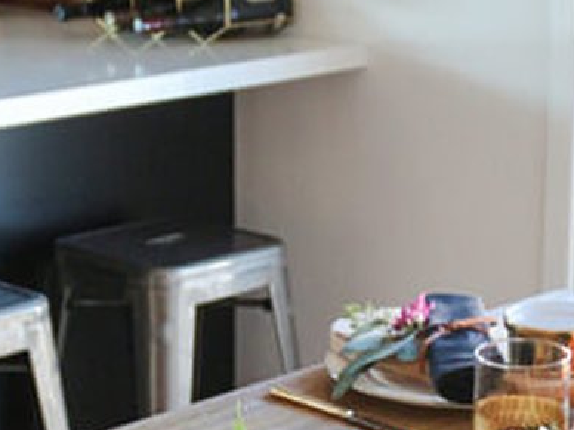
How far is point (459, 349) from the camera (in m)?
2.127
